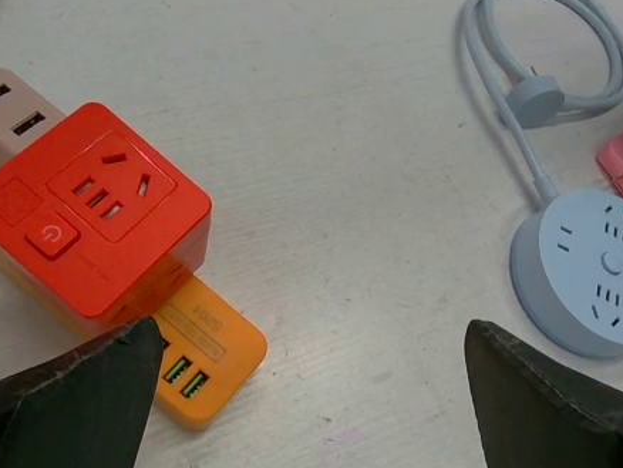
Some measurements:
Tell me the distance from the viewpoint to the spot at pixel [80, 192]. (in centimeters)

19.2

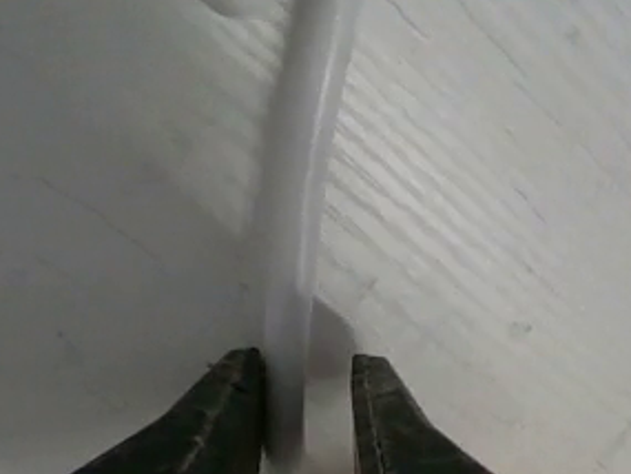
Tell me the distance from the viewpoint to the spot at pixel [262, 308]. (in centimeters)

14.9

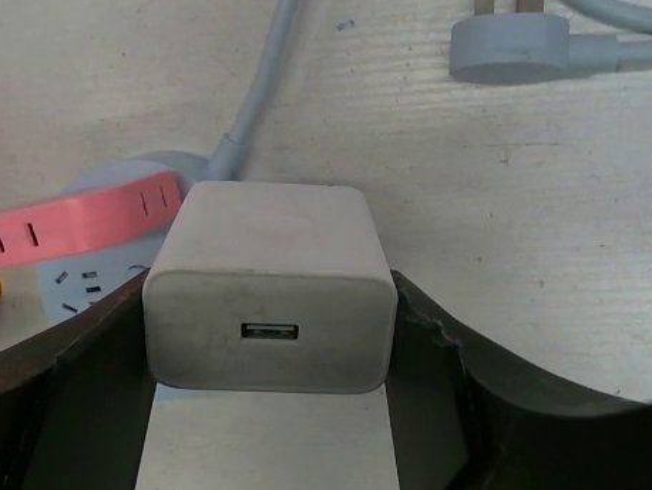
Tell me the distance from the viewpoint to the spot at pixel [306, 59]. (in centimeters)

21.5

